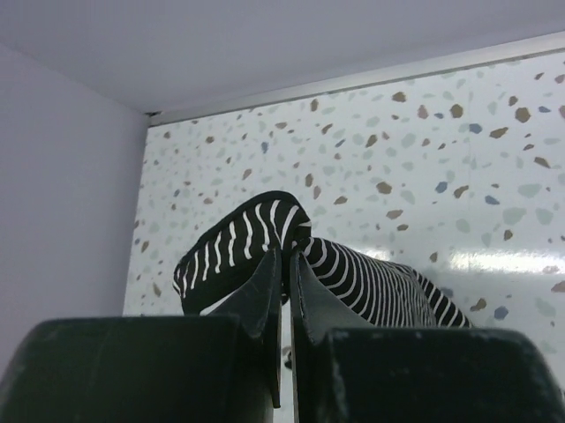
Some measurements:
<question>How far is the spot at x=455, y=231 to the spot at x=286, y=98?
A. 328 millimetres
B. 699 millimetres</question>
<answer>A</answer>
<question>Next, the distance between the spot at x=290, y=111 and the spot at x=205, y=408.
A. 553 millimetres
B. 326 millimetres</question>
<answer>A</answer>
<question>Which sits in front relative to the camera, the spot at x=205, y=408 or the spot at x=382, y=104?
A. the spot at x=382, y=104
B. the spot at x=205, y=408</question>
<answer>B</answer>
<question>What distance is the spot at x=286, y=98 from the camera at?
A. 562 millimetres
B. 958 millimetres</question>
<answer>A</answer>
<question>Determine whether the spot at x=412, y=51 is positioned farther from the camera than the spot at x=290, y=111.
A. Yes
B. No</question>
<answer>B</answer>
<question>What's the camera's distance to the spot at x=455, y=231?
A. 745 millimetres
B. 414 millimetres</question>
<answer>B</answer>
